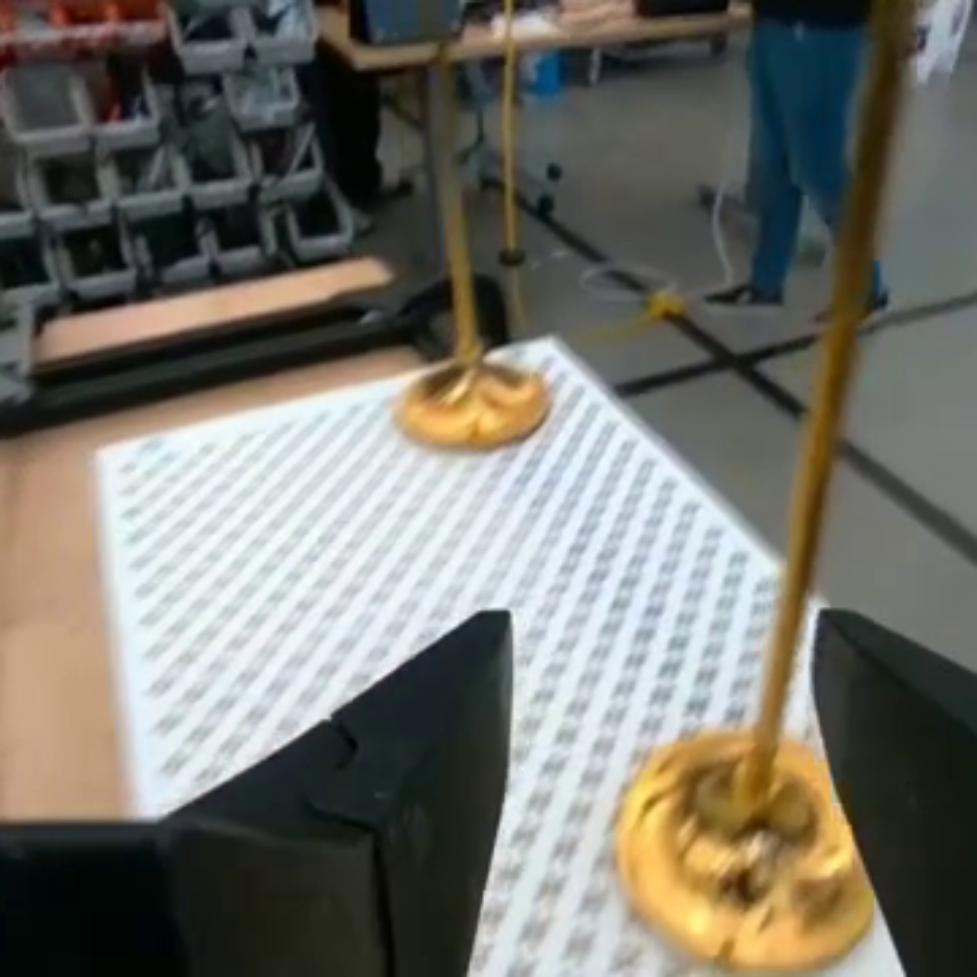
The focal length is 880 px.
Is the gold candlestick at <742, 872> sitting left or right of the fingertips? Right
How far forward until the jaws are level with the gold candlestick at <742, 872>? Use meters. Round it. ~0.07 meters
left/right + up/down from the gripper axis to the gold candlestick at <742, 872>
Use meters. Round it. 0.03 meters to the right and 0.10 meters down
